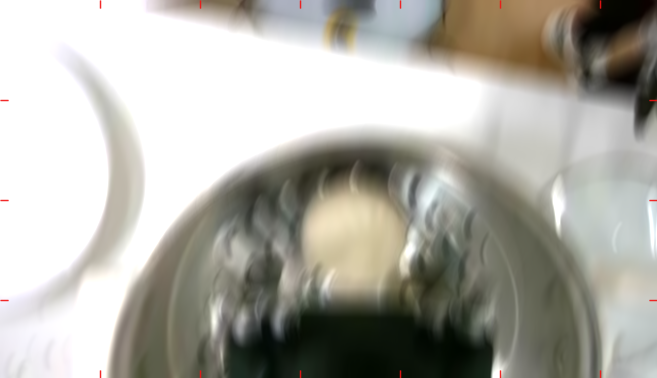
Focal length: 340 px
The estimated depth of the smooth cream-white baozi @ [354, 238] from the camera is 22.0 centimeters.
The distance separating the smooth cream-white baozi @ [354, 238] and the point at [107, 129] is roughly 32.4 centimeters.
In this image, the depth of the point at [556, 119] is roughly 42.4 centimeters.
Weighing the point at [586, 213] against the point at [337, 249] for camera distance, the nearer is the point at [337, 249].
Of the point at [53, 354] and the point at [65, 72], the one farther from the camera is the point at [53, 354].
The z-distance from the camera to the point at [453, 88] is 40.8 centimeters.
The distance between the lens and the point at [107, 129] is 37.4 centimeters.
